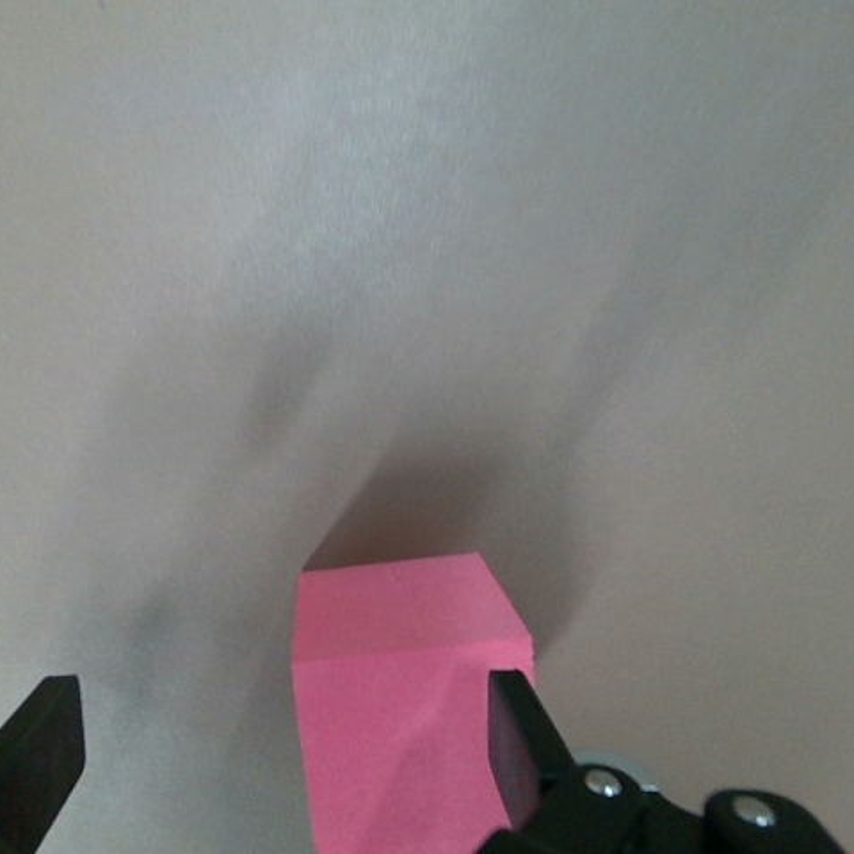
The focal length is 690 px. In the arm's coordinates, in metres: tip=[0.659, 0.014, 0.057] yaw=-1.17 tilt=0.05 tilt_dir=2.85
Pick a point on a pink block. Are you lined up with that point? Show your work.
Pink block: at (397, 641)
Going straight down, the gripper lands at: (293, 648)
Offset right in the image ~ 0.027 m
Offset up in the image ~ 0.003 m
Image right, in the arm's axes = (cos(yaw), sin(yaw)) = (cos(-1.17), sin(-1.17)) = (0.390, -0.921)
Image up, in the arm's axes = (-sin(yaw), cos(yaw)) = (0.921, 0.390)
Move = offset right * image right + offset up * image up = 0.027 * (0.390, -0.921) + 0.003 * (0.921, 0.390) = (0.013, -0.024) m
Target = tip + move = (0.659, 0.014) + (0.013, -0.024) = (0.672, -0.010) m
Length of the move = sqrt(0.013**2 + (-0.024)**2) = 0.027 m
Lined up (within 0.02 m)? 0.027 >= 0.02, so no
